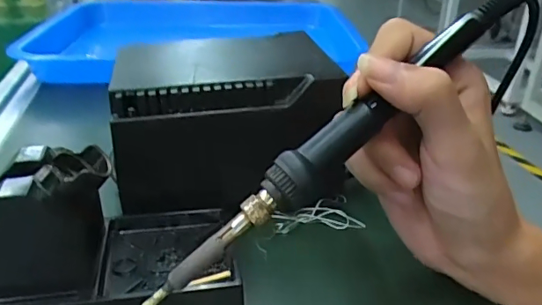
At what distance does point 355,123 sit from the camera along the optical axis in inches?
8.42

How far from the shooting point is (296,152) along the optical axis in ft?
0.69

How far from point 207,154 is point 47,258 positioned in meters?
0.11

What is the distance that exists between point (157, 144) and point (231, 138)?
43mm

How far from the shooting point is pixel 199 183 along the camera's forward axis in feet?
0.99

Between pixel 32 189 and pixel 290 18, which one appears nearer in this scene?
pixel 32 189

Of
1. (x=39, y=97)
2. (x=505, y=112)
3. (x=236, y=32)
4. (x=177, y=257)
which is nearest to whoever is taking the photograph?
(x=177, y=257)

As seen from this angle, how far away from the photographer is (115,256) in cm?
27.2

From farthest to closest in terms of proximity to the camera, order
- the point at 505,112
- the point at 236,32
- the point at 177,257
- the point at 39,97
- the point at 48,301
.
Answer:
the point at 505,112 > the point at 236,32 > the point at 39,97 > the point at 177,257 > the point at 48,301

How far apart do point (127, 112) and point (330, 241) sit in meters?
0.14

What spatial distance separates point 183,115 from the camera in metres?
0.29

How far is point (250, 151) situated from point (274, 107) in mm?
30

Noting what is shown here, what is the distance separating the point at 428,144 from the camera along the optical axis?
0.21 metres

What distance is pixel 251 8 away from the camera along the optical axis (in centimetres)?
76.7

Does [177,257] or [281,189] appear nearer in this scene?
[281,189]

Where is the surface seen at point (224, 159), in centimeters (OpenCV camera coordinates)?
(-2.8, 0.4, 30.2)

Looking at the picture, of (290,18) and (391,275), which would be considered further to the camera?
(290,18)

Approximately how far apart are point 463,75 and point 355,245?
0.391 ft

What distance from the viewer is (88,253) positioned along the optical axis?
0.775 ft

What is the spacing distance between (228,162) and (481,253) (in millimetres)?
147

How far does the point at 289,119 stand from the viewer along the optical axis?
0.30m

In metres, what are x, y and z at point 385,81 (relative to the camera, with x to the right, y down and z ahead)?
(0.047, -0.029, 0.207)

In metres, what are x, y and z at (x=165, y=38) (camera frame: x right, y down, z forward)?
(-0.153, -0.166, 0.736)
